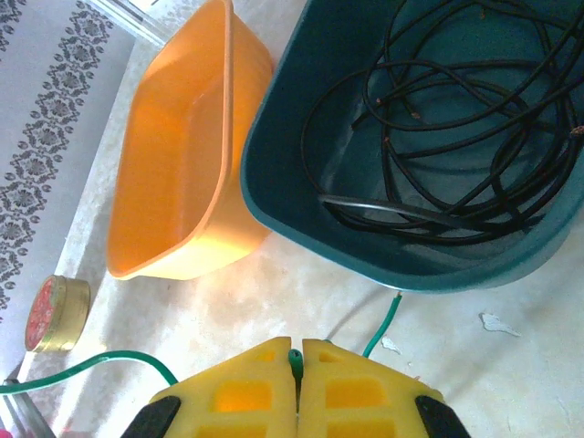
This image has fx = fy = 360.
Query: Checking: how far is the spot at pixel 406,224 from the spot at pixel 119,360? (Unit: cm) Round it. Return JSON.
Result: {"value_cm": 33}
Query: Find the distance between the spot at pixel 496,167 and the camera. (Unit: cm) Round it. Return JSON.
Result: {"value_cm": 17}
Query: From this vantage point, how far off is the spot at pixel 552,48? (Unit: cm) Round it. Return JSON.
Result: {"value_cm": 16}
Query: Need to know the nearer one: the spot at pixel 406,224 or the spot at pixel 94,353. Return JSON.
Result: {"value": "spot at pixel 406,224"}
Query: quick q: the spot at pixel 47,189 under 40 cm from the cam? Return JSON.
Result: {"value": false}
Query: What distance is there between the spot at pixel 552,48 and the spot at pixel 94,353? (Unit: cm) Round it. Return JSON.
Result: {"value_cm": 48}
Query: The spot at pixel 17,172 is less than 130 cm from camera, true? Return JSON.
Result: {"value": true}
